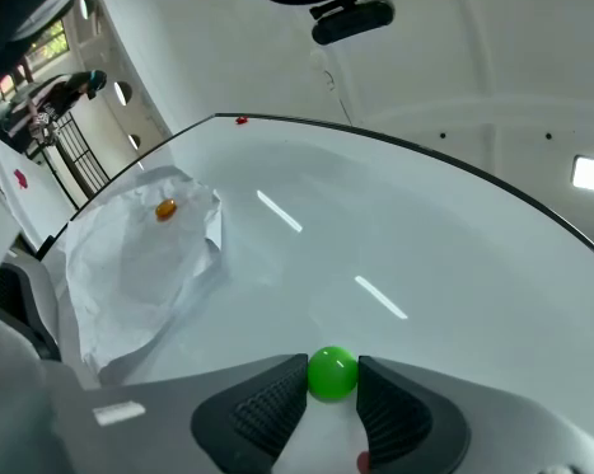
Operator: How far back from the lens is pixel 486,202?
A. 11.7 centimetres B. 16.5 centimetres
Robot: B. 16.5 centimetres
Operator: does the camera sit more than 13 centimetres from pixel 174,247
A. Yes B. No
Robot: A. Yes
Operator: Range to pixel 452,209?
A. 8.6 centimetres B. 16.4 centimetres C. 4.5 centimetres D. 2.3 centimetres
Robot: B. 16.4 centimetres
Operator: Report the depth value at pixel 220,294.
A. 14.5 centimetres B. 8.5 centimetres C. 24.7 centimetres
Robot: A. 14.5 centimetres
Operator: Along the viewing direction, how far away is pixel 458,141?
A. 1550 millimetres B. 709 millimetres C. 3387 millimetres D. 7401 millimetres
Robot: A. 1550 millimetres
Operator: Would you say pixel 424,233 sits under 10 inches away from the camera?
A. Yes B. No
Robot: A. Yes
